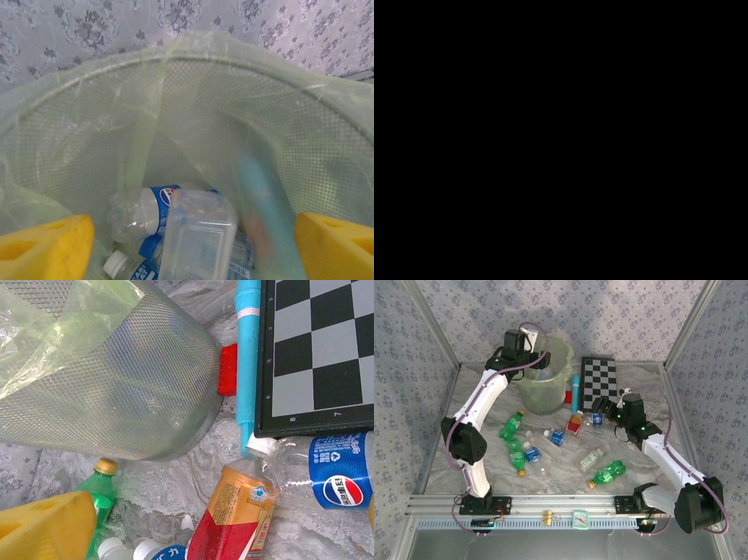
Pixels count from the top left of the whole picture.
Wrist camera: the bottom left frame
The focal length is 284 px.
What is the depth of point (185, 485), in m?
0.360
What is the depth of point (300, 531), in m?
0.255
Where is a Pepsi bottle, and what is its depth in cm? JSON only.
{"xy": [345, 468], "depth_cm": 19.4}
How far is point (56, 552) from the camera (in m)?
0.075
